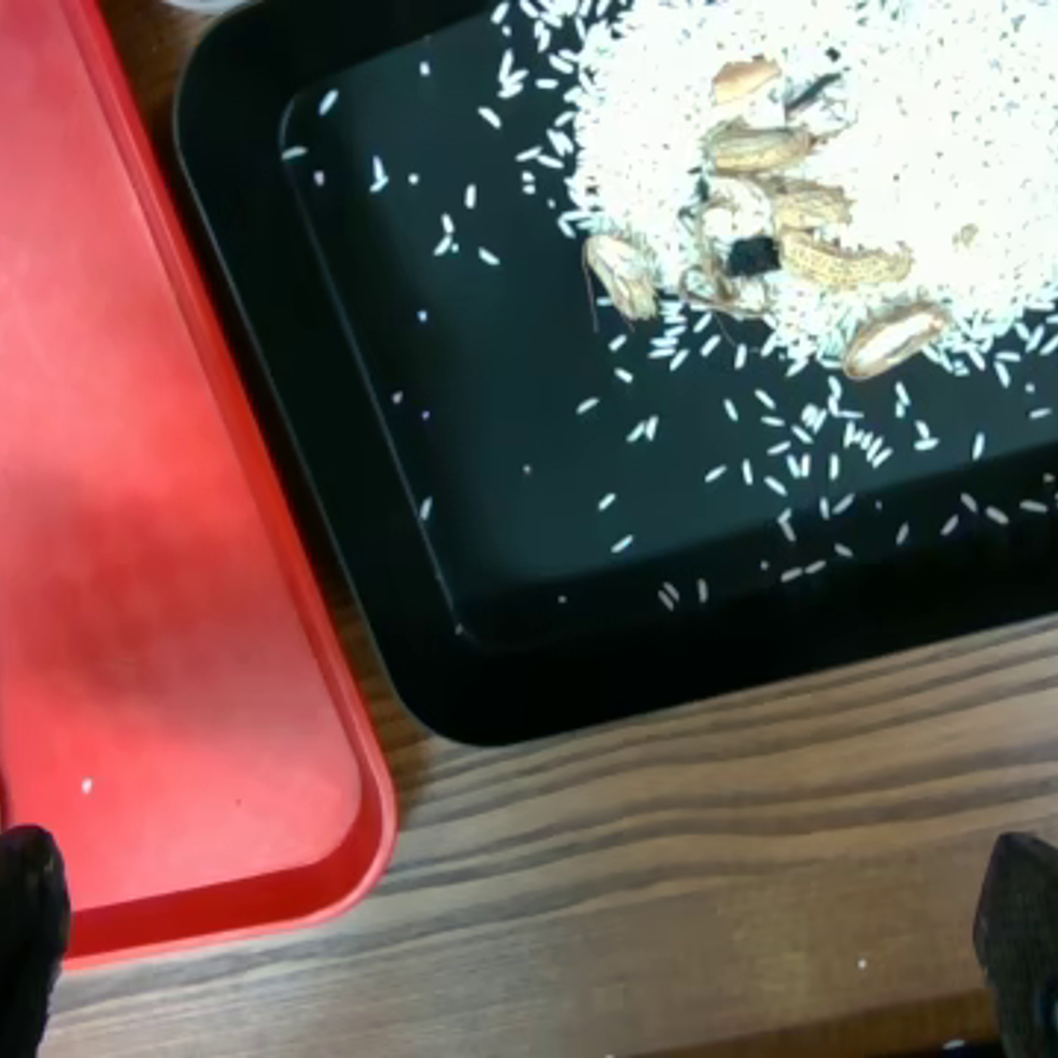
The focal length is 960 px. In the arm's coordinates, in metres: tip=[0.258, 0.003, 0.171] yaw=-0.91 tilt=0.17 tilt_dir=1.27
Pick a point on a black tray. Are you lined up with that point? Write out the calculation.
Black tray: at (524, 630)
Where the gripper would land: (586, 473)
Offset right in the picture ≈ -0.017 m
Offset up in the picture ≈ -0.049 m
Picture right, in the arm's axes = (cos(yaw), sin(yaw)) = (cos(-0.91), sin(-0.91)) = (0.614, -0.790)
Picture up, in the arm's axes = (-sin(yaw), cos(yaw)) = (0.790, 0.614)
Move = offset right · picture right + offset up · picture up = -0.017 · (0.614, -0.790) + (-0.049) · (0.790, 0.614) = (-0.049, -0.017) m
New position = tip + move = (0.258, 0.003) + (-0.049, -0.017) = (0.209, -0.014) m
Distance to move = √((-0.049)² + (-0.017)²) = 0.052 m
Lined up (within 0.02 m)? 0.052 ≥ 0.02, so no
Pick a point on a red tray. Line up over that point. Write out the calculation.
Red tray: at (22, 365)
Where the gripper would land: (586, 473)
Offset right in the picture ≈ -0.164 m
Offset up in the picture ≈ 0.025 m
Picture right, in the arm's axes = (cos(yaw), sin(yaw)) = (cos(-0.91), sin(-0.91)) = (0.614, -0.790)
Picture up, in the arm's axes = (-sin(yaw), cos(yaw)) = (0.790, 0.614)
Move = offset right · picture right + offset up · picture up = -0.164 · (0.614, -0.790) + 0.025 · (0.790, 0.614) = (-0.081, 0.145) m
New position = tip + move = (0.258, 0.003) + (-0.081, 0.145) = (0.177, 0.148) m
Distance to move = √((-0.081)² + 0.145²) = 0.166 m
Lined up to begin with (within 0.02 m)? 0.166 ≥ 0.02, so no
